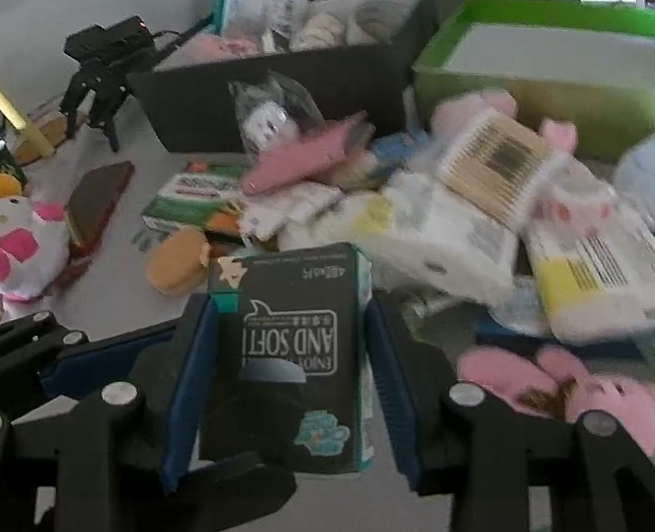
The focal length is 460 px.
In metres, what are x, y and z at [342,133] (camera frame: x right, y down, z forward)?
(0.011, -0.097, 0.328)

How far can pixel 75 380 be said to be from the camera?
12.1 centimetres

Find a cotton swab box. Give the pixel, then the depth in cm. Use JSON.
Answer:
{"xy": [496, 160], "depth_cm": 28.8}

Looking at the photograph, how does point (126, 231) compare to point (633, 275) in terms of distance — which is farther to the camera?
point (126, 231)

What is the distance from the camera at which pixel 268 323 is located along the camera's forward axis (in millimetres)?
120

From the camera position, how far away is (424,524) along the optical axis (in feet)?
0.674

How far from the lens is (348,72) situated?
1.188 ft

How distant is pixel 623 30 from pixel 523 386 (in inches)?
16.69

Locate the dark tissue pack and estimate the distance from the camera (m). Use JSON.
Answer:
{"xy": [301, 358], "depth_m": 0.115}

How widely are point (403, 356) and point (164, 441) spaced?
0.169ft

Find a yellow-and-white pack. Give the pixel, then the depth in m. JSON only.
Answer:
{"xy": [604, 279], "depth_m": 0.211}

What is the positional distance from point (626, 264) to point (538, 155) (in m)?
0.102

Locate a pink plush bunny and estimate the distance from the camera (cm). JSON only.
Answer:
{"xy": [574, 388], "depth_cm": 19.6}

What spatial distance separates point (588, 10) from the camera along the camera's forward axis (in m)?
0.391

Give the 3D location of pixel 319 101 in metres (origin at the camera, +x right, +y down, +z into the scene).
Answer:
(-0.006, -0.147, 0.396)

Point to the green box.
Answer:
(574, 78)

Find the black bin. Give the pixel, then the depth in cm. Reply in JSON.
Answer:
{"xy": [196, 108], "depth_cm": 45.9}

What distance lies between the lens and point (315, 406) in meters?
0.111

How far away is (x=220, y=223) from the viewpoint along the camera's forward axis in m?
0.382

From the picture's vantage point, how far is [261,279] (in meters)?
0.124

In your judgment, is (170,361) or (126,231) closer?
(170,361)

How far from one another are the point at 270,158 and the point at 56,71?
986mm

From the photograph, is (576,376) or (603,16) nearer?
(576,376)
